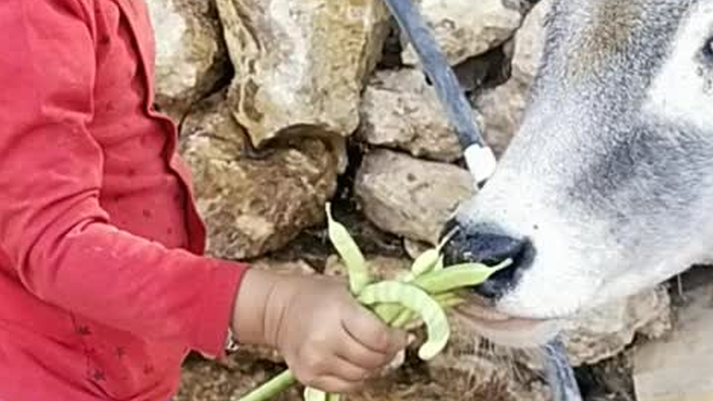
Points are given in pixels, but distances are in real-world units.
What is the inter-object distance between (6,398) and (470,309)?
45cm

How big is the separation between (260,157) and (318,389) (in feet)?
3.50

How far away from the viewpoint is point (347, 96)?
2245 millimetres

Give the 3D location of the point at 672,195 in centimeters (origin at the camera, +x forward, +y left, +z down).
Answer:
(144, -28, 0)

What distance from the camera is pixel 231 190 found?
2.27m

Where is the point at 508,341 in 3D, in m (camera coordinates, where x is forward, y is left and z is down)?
(1.43, -0.13, 0.12)

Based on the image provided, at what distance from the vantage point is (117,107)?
4.83 ft

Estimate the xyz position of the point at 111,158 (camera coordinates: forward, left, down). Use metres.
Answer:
(1.49, 0.22, -0.04)

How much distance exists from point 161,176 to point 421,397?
0.84 meters

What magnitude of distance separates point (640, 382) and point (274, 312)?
1140 mm

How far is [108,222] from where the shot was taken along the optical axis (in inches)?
51.9

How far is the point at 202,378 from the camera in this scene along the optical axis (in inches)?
93.2

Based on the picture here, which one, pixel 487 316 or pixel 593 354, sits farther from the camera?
pixel 593 354

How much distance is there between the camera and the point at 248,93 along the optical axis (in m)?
2.24

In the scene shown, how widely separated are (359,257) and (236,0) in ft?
3.43

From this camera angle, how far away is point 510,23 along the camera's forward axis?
88.6 inches

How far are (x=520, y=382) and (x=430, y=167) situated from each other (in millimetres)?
330

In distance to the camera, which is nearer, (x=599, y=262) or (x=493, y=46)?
(x=599, y=262)

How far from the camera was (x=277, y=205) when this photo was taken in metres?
2.28

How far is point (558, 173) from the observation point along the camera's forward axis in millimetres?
1412

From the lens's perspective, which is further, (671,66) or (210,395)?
(210,395)
